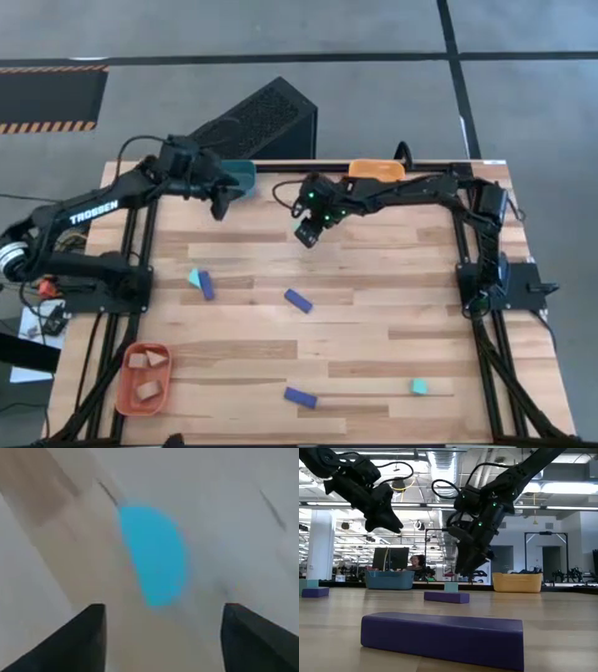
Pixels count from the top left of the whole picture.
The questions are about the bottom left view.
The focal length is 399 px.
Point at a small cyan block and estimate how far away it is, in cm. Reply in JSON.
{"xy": [155, 554], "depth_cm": 16.2}
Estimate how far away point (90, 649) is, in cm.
8.7
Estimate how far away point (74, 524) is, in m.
0.17
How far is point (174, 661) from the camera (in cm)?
15.5
